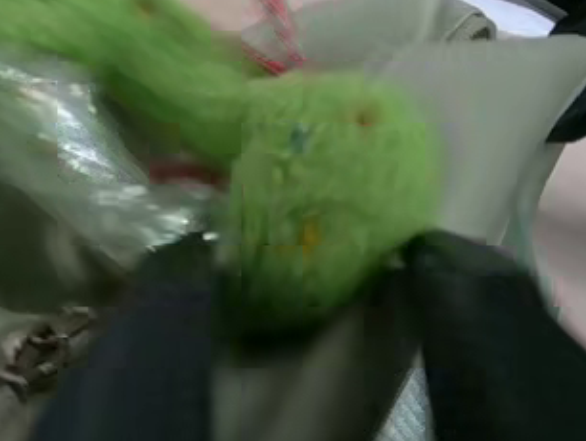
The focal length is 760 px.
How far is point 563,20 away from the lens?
0.823 ft

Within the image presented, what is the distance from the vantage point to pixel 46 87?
0.326 ft

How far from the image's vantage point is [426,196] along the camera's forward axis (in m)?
0.097

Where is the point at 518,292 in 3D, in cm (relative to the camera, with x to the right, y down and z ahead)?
(2.3, 0.7, 8.0)

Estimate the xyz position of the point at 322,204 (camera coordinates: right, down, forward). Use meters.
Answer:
(0.003, -0.002, 0.090)

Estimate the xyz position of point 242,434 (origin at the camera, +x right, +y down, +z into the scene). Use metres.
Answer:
(-0.006, 0.024, 0.085)

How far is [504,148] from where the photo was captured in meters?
0.121

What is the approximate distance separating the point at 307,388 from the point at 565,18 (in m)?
0.205

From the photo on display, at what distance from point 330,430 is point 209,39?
6.0cm

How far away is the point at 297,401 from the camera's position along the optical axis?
0.283 feet

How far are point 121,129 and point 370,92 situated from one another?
35 millimetres

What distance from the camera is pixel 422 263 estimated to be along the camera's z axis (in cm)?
8.6

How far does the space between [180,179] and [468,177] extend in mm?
41

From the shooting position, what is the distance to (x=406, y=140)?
3.76 inches

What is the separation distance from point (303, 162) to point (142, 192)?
23mm

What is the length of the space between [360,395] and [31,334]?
0.153 feet

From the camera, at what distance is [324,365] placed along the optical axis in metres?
0.089

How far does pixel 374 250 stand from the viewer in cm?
9.2
